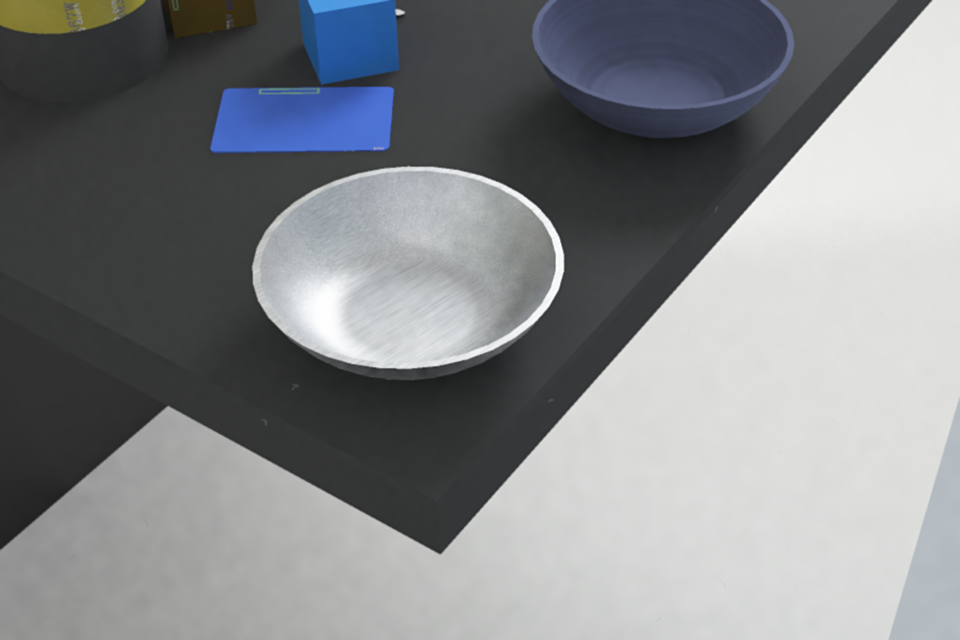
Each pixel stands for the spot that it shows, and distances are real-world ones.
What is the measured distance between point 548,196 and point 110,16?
23.4 cm

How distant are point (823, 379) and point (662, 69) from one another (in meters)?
1.19

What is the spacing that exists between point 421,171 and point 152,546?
3.767ft

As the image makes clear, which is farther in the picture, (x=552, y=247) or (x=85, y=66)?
(x=85, y=66)

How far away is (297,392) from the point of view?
592 mm

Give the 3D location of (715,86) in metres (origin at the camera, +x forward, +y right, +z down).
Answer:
(0.740, 0.118, -0.117)

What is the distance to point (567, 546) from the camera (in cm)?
168.2

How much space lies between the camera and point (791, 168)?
2.20m

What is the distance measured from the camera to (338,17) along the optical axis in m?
0.73

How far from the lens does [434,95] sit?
0.74 metres

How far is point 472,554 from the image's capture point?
1.68 metres

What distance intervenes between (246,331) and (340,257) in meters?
0.05

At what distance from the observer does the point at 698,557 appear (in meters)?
1.67

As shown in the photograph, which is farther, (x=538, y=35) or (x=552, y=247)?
(x=538, y=35)

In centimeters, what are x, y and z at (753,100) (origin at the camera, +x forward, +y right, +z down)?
(68.2, 12.6, -10.1)

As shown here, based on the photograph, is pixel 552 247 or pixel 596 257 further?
pixel 596 257

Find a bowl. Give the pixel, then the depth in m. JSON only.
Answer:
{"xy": [663, 60], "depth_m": 0.758}

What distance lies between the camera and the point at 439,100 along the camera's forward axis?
0.74m
